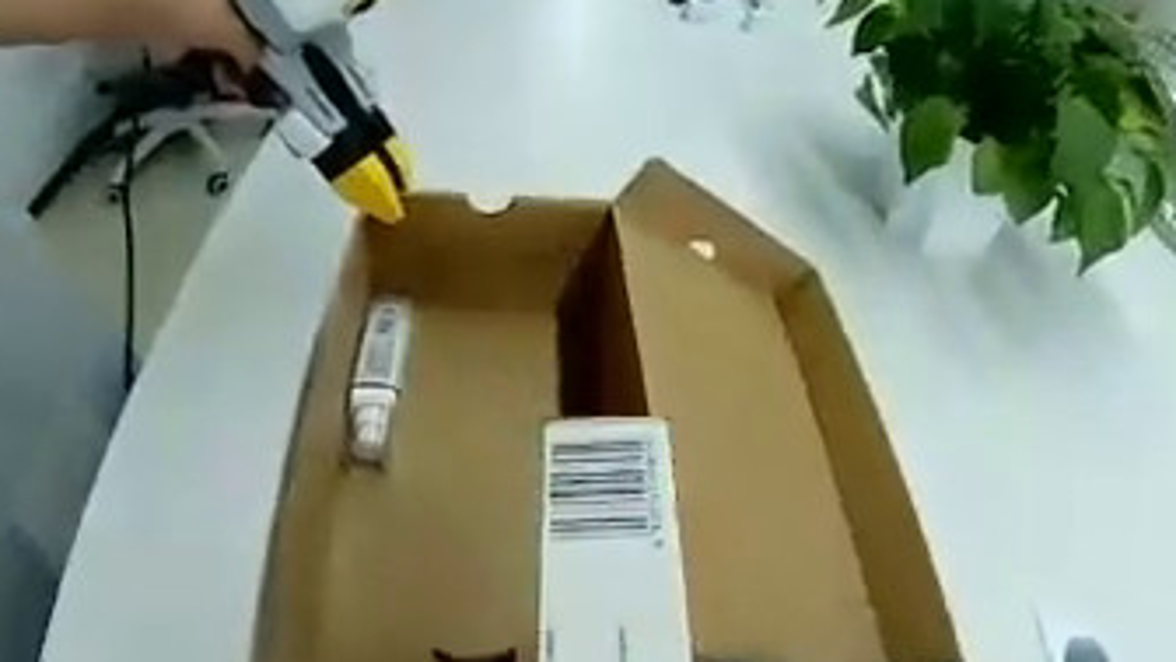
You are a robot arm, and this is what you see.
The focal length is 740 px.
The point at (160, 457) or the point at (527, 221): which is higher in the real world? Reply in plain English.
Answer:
The point at (527, 221) is higher.
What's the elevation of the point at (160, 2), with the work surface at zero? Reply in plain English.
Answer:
Its height is 21.7 cm.
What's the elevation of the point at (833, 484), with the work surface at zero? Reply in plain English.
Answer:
Its height is 1.5 cm.
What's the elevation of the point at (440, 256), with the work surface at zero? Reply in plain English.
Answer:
It's 4.6 cm up.
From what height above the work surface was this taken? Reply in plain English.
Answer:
It's 32.9 cm up.
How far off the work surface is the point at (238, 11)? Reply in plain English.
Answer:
Its height is 20.7 cm.
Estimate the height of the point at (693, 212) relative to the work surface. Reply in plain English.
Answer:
It's 8.5 cm up.
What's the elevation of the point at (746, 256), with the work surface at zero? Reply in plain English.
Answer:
Its height is 5.6 cm.
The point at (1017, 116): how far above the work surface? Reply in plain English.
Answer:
It's 17.4 cm up.
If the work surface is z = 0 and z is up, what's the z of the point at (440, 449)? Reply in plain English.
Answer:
It's 0.0 cm up.
